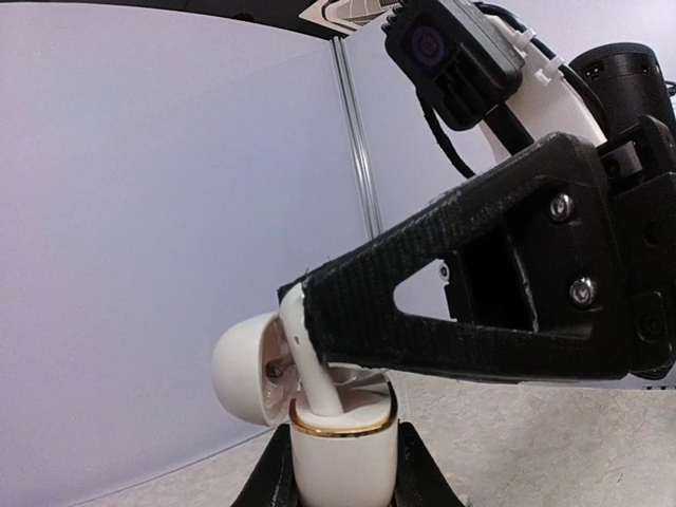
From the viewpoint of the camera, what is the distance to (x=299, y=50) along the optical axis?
0.886m

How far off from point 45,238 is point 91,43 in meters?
0.387

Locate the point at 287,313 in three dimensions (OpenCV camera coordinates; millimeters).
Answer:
(-10, 11, 70)

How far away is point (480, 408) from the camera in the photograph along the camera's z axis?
61.2cm

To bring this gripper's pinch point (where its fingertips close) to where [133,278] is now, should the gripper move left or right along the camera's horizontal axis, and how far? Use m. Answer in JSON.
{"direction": "left", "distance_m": 0.362}

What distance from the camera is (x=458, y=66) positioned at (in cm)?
11.1

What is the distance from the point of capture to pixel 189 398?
62.5 centimetres

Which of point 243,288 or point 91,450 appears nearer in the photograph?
point 91,450

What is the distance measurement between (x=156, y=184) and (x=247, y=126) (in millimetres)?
248

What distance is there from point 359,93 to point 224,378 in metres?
1.008

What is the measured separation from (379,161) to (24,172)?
2.652 feet

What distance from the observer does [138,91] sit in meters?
0.607

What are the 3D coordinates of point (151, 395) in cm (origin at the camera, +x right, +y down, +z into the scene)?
(-33.6, 25.2, 57.8)

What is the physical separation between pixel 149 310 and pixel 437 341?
25.34 inches

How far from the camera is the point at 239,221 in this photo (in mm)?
739

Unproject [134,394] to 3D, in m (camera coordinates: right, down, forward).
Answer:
(-0.360, 0.246, 0.558)

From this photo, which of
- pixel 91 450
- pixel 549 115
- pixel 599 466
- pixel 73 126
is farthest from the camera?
pixel 73 126

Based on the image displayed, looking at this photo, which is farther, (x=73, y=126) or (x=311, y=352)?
(x=73, y=126)

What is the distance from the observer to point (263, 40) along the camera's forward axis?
813mm

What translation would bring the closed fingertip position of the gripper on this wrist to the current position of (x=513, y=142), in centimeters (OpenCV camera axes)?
(6.1, -9.1, 2.6)

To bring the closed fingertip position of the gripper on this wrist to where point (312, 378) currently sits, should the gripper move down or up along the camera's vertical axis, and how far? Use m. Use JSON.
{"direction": "up", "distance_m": 0.027}

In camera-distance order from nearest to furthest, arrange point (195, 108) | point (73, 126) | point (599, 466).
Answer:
point (599, 466) → point (73, 126) → point (195, 108)

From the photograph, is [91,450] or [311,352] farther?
[91,450]

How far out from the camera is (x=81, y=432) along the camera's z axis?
481mm

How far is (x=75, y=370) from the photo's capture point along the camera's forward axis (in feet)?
1.623

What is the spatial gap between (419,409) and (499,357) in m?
0.670

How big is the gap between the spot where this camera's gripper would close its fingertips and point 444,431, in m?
0.559
